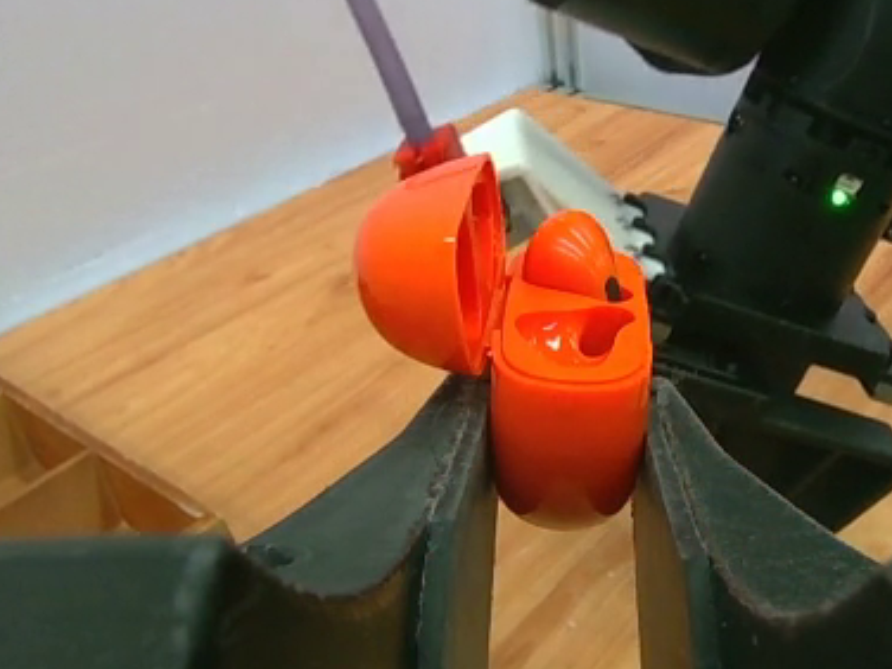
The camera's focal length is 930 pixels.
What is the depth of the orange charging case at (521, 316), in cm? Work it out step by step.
Real size ≈ 4.9 cm
Edge pixels: (416, 174), (637, 473)
Size in pixels = √((637 - 416)² + (473 - 174)²) = 372 px
Depth = focal length × real size / size in pixels = 930 × 4.9 / 372 = 12.2 cm
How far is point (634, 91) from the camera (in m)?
0.990
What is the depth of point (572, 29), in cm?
100.4
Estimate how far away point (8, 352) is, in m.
0.579
